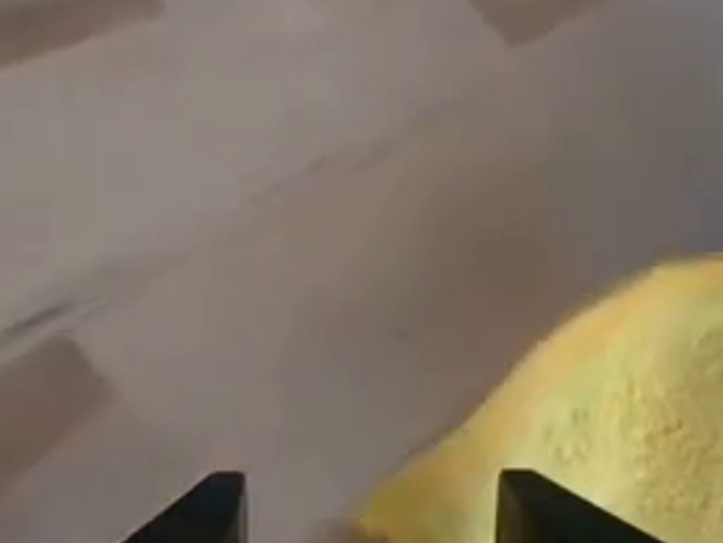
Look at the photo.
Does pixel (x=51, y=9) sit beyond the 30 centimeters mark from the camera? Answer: no
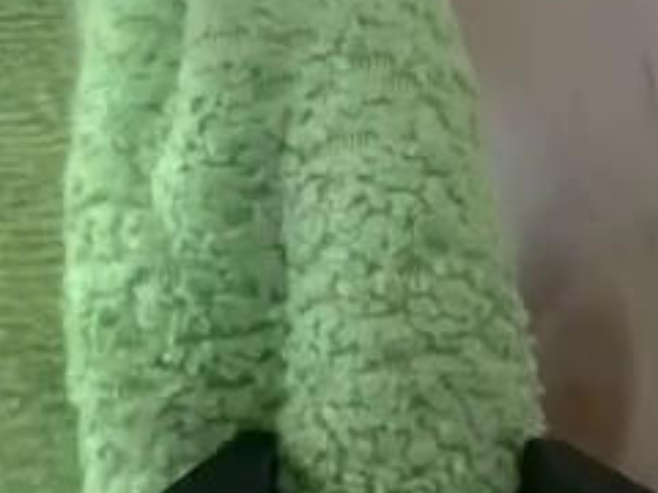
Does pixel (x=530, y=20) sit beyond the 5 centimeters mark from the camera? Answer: yes
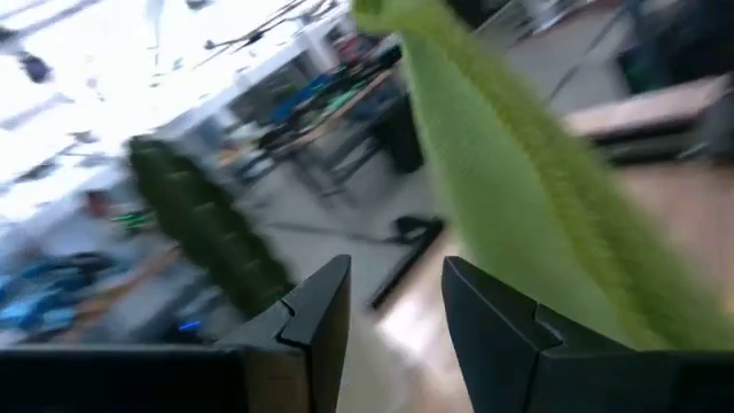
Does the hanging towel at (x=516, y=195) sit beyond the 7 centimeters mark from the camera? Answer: yes
